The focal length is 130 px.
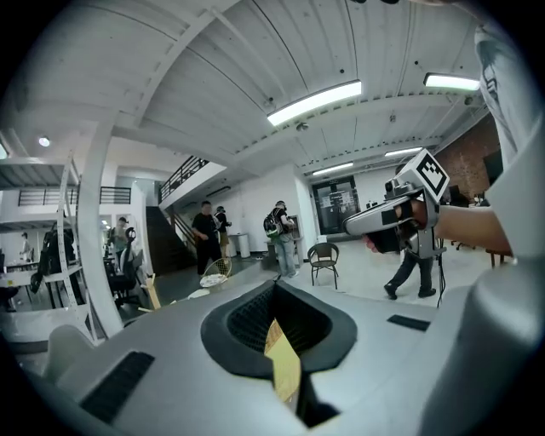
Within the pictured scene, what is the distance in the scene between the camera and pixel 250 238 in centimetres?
407.0

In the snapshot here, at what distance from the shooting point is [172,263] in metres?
2.98

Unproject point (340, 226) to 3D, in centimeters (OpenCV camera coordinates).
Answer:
(287.3, 37.8, 519.8)

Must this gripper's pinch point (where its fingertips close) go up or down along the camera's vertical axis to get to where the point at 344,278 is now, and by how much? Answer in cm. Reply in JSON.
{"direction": "down", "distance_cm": 105.3}

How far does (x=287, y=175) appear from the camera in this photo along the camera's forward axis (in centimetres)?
352.4

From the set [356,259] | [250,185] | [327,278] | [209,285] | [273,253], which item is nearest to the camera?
[209,285]

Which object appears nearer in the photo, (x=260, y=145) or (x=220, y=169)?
(x=260, y=145)

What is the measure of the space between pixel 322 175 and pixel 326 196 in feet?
3.38

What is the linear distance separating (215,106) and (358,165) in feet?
15.05

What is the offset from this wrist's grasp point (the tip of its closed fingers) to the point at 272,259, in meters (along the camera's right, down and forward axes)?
(-0.058, 1.130, 3.401)

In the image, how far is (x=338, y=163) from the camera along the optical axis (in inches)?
141.45

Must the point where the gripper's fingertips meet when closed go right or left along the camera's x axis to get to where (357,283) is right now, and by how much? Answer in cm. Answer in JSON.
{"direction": "right", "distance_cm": 136.1}

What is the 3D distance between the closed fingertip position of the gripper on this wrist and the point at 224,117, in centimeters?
233.3

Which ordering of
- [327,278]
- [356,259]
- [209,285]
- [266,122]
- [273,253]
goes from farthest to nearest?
[273,253]
[356,259]
[327,278]
[266,122]
[209,285]

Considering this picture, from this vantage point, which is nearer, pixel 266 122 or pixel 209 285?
pixel 209 285

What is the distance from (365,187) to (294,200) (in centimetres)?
346.6

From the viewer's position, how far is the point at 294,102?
1.19m

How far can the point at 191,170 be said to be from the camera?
4036mm

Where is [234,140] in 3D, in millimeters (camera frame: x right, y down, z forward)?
(-766, -1513, 2231)

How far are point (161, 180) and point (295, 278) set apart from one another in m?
8.04

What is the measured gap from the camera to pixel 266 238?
150.99 inches

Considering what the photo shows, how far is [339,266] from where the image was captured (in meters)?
2.59

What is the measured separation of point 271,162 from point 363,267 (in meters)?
3.42

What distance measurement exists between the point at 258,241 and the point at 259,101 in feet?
11.41

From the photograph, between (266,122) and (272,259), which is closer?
(266,122)

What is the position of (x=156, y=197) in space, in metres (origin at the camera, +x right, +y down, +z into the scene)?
(-6.365, -1.053, 5.484)

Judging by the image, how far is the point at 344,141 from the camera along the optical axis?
108.25 inches
